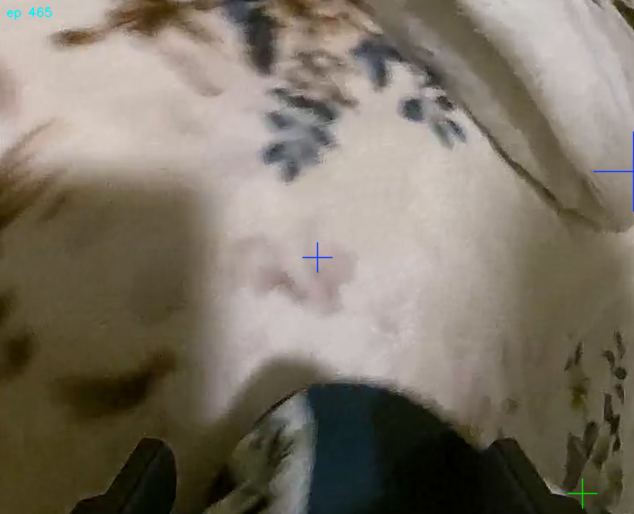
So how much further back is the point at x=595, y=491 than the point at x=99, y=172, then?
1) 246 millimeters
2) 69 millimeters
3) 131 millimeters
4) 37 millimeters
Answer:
3)
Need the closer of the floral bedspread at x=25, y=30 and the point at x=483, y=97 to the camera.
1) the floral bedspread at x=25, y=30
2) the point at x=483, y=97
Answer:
1)
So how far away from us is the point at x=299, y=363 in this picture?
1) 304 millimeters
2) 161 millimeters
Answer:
2)
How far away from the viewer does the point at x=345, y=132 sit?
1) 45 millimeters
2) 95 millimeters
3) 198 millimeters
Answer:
3)
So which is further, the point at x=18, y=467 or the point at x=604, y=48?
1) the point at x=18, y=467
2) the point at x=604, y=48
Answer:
2)
